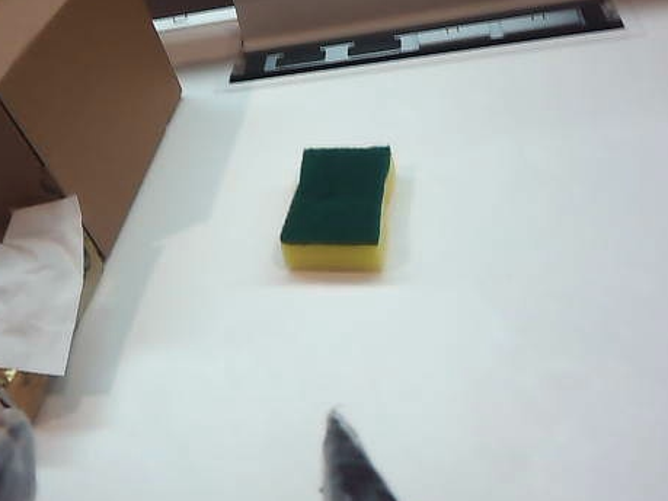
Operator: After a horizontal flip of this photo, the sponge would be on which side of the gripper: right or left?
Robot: left
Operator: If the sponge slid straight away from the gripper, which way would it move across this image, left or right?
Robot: right
